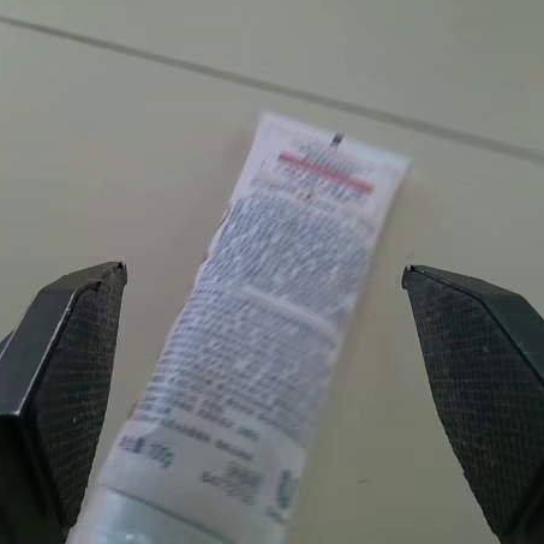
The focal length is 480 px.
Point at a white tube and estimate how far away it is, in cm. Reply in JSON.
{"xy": [275, 339], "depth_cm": 13.5}
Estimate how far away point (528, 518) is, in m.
0.062
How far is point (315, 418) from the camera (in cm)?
12.2
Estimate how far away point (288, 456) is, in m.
0.117
